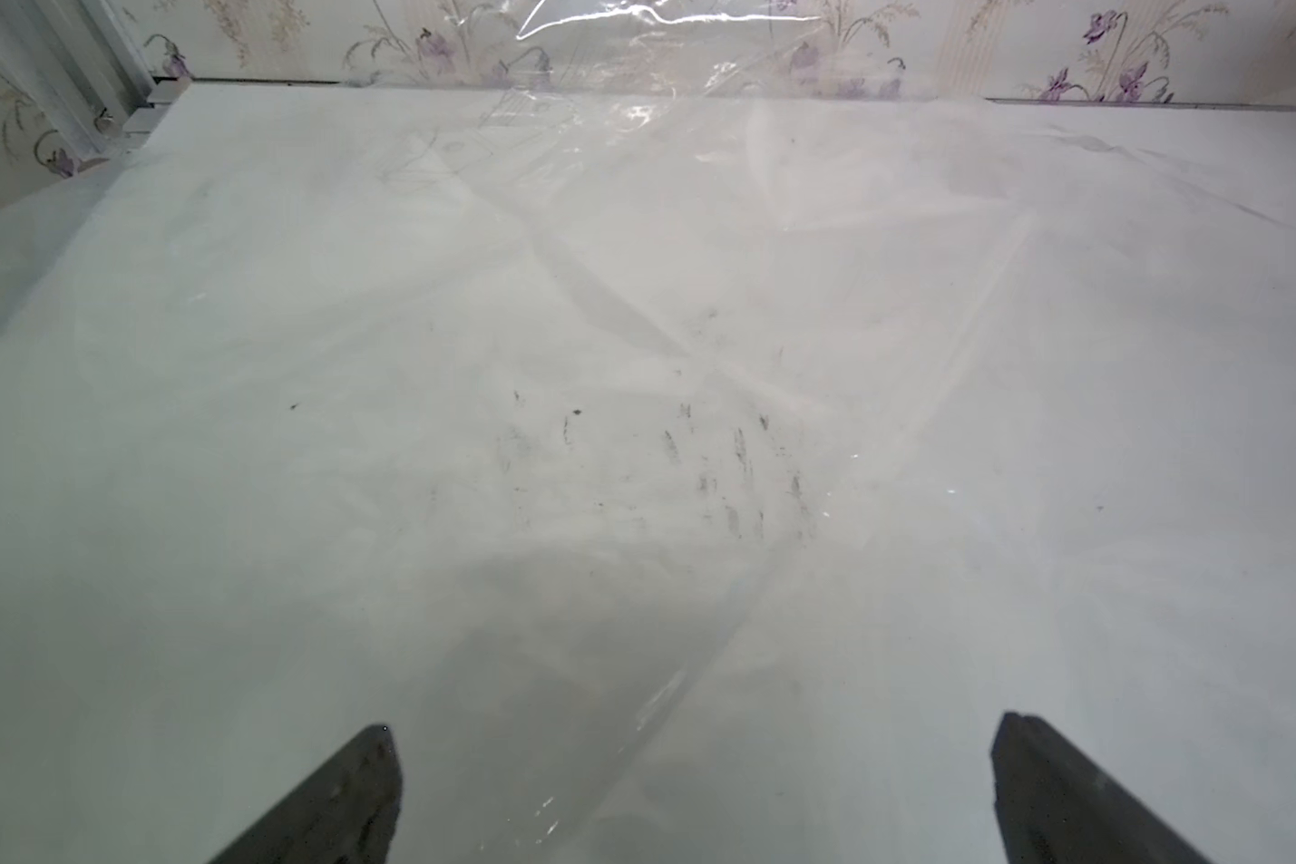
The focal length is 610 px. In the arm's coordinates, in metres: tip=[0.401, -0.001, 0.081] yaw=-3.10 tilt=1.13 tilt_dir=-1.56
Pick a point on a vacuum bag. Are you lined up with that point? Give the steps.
Vacuum bag: pixel (695, 292)
Where the gripper would land if it went straight down: (690, 812)
Error right in the image ≈ 0.000 m
Error up in the image ≈ 0.182 m
Image right, in the arm's axes = (cos(yaw), sin(yaw)) = (cos(-3.10), sin(-3.10)) = (-0.999, -0.042)
Image up, in the arm's axes = (-sin(yaw), cos(yaw)) = (0.042, -0.999)
Move = error right × image right + error up × image up = 0.000 × (-0.999, -0.042) + 0.182 × (0.042, -0.999) = (0.008, -0.182) m
Goal = tip + move = (0.401, -0.001) + (0.008, -0.182) = (0.409, -0.183) m
Distance to move = √(0.008² + (-0.182)²) = 0.182 m
Lined up (within 0.02 m)? 0.182 ≥ 0.02, so no
